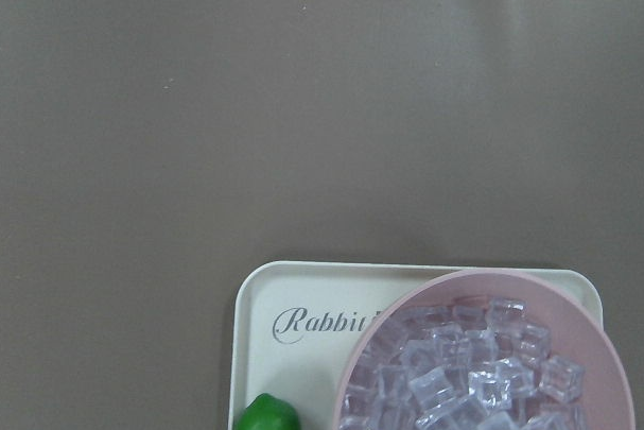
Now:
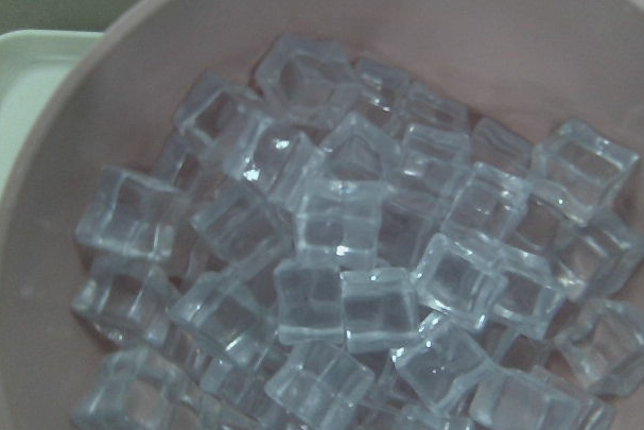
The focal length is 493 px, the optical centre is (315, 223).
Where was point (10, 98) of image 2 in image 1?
[261, 296]
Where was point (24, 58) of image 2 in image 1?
[272, 274]
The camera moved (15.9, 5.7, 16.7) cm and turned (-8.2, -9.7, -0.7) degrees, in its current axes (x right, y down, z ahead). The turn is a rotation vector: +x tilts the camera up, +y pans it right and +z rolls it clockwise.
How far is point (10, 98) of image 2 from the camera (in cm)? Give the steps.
Same point in image 1: (261, 296)
Lens distortion: small
With the camera's turn undone = (261, 296) rotated by (8.2, 9.7, 0.7) degrees = (345, 224)
Disparity in x = 345 - 10 = 335 px
Pixels from centre = 345 - 315 = 30 px
Depth = (focal length * move right - pixels from centre * move ahead) / disparity = (493 * 15.9 - 30 * 16.7) / 335 = (7838.7 - 501) / 335 = 7337.7 / 335 = 21.9 cm
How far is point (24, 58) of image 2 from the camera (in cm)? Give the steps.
Same point in image 1: (272, 274)
Lens distortion: small
With the camera's turn undone = (272, 274) rotated by (8.2, 9.7, 0.7) degrees = (356, 203)
Disparity in x = 356 - 24 = 332 px
Pixels from centre = 356 - 315 = 41 px
Depth = (focal length * move right - pixels from centre * move ahead) / disparity = (493 * 15.9 - 41 * 16.7) / 332 = (7838.7 - 684.7) / 332 = 7154 / 332 = 21.5 cm
